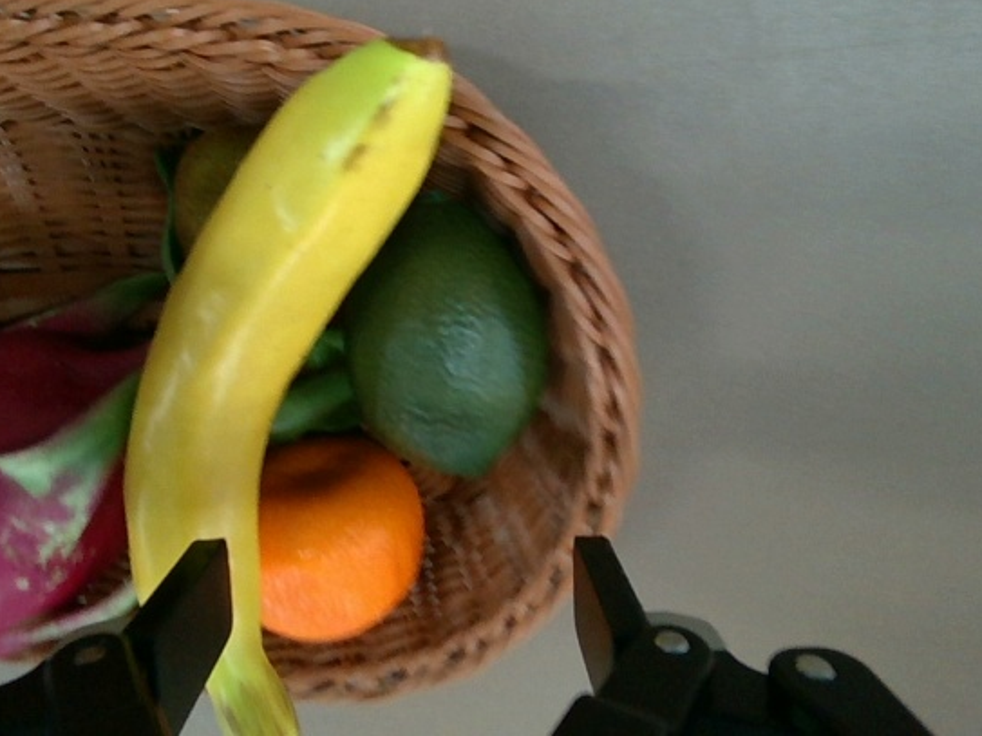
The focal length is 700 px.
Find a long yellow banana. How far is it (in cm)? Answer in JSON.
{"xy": [324, 185], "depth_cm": 16.1}
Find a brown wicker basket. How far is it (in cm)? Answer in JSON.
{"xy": [22, 107], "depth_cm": 24.7}
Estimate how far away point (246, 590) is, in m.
0.205
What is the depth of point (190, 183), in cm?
21.5
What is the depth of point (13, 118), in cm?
25.6
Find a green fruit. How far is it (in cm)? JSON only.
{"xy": [445, 319], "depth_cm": 19.7}
